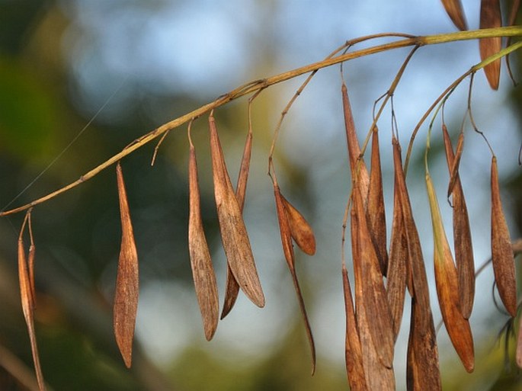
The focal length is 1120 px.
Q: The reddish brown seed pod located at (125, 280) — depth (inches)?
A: 7.6 inches.
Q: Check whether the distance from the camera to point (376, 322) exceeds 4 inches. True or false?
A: True.
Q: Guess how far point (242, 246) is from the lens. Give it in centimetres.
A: 19.1 centimetres.
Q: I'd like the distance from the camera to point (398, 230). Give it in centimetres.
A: 19.2 centimetres.
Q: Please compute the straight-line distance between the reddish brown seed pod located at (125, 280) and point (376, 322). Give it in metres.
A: 0.044 metres.
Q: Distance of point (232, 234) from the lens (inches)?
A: 7.5 inches.
